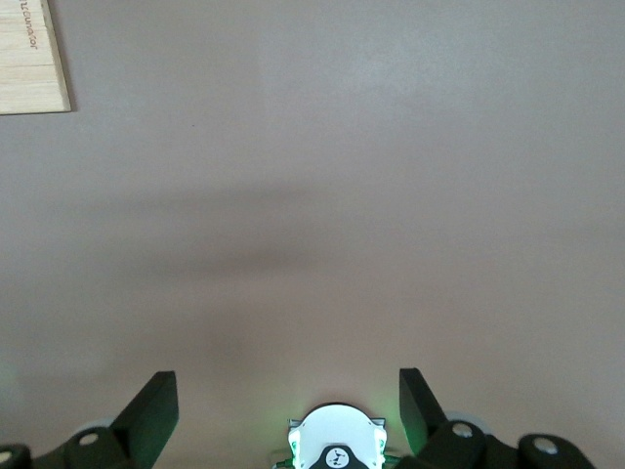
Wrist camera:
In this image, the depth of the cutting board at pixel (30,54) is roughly 533 millimeters.
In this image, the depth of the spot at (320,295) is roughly 649 millimeters.
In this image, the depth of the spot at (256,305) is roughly 658 millimeters.
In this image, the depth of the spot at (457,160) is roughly 575 millimeters.
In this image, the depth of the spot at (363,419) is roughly 707 millimeters.
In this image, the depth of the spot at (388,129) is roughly 565 millimeters.
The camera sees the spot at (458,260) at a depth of 623 millimeters.
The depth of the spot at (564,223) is 598 millimeters.
